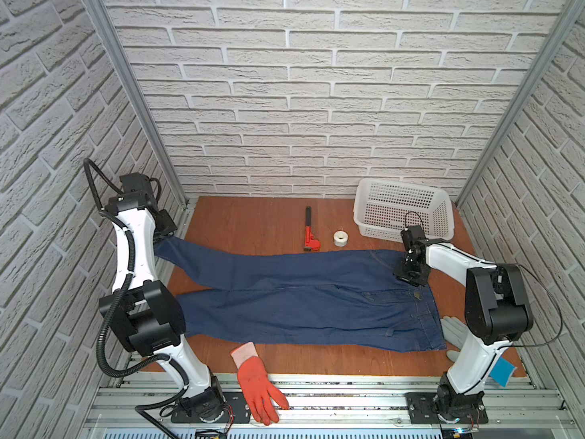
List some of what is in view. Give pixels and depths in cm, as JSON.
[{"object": "white tape roll", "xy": [341, 238], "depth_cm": 110.0}]
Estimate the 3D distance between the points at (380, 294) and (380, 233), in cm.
22.4
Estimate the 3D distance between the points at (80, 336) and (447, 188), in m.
1.344
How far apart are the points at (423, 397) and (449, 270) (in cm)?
37.9
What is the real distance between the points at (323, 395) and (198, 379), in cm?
34.9
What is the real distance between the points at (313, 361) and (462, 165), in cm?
92.7
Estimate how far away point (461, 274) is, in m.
0.607
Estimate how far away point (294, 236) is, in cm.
112.7
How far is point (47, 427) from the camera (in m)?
0.621
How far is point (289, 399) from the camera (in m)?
0.781
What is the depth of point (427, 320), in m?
0.898
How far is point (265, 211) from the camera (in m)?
1.213
